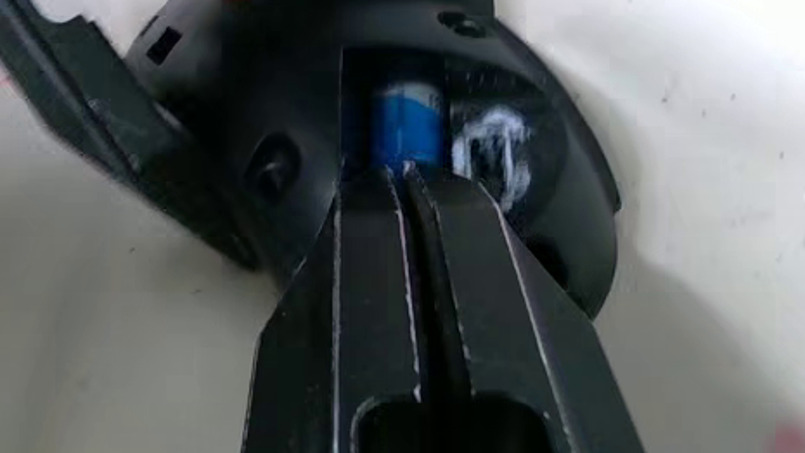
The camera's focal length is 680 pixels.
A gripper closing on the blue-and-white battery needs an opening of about 1 centimetre.
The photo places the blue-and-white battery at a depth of 11 centimetres.
